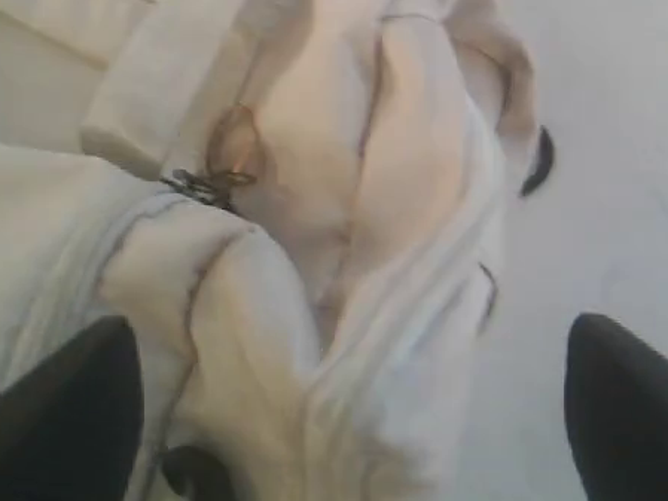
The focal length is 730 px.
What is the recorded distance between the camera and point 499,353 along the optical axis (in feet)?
0.942

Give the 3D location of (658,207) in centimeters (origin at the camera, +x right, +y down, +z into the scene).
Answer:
(12.3, -1.6, 27.7)

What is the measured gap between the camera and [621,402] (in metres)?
0.099

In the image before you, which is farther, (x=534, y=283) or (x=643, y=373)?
(x=534, y=283)

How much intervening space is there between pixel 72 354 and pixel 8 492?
0.087 ft

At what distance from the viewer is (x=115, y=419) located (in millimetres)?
110

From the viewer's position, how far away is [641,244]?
278mm

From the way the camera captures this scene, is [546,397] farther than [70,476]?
Yes

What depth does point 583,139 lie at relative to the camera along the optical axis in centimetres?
28.8

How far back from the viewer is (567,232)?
0.938 feet

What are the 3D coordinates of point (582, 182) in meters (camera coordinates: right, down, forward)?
(0.098, -0.027, 0.286)

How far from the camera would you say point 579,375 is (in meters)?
0.113

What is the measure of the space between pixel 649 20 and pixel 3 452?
11.07 inches

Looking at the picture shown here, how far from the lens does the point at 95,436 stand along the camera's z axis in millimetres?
104

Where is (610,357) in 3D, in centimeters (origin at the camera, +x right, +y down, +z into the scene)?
(3.8, 1.4, 10.2)

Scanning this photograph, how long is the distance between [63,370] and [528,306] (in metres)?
0.218

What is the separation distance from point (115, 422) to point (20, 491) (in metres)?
0.027

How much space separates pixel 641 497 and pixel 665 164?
8.33 inches

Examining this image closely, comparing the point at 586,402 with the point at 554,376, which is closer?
the point at 586,402

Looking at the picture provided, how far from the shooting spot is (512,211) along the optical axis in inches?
11.49

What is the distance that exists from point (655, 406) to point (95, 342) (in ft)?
0.243
